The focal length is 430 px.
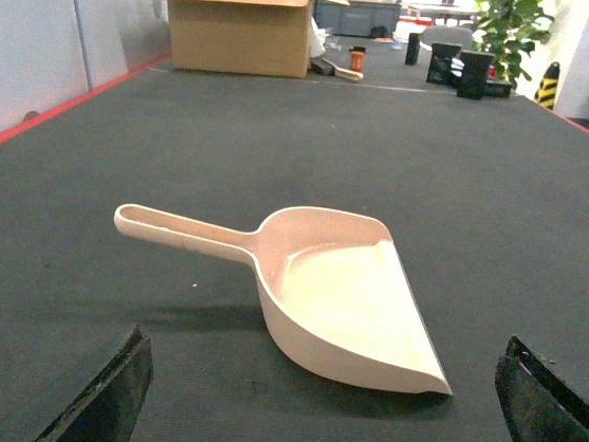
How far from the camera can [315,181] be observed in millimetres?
717

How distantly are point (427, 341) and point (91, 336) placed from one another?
303mm

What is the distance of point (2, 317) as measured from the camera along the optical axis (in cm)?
39.0

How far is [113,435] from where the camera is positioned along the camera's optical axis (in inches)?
3.22

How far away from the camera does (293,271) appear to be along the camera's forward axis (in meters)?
0.469

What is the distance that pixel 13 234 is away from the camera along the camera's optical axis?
20.30 inches

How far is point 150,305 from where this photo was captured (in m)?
0.414

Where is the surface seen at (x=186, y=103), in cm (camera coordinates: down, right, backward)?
(-30.8, -28.2, -111.5)

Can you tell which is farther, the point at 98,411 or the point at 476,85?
the point at 476,85

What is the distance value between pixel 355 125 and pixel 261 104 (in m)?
0.281

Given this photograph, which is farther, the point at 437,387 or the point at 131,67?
the point at 131,67

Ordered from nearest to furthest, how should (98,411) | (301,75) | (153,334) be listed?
(98,411) → (153,334) → (301,75)

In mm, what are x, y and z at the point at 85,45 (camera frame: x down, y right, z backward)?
(-472, -563, -1144)

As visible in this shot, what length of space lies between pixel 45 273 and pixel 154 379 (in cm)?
20.5

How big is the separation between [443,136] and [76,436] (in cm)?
101.5

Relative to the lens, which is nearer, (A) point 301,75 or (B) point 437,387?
(B) point 437,387

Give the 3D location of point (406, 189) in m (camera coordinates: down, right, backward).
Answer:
(-0.051, 0.186, -0.707)

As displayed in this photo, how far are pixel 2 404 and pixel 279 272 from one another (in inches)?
10.43

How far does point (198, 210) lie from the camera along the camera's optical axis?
1.958 ft

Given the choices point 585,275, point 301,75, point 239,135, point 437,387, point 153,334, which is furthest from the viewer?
point 301,75

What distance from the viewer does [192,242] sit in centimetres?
37.0

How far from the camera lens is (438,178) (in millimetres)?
759

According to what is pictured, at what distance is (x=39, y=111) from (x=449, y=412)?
104.9 cm
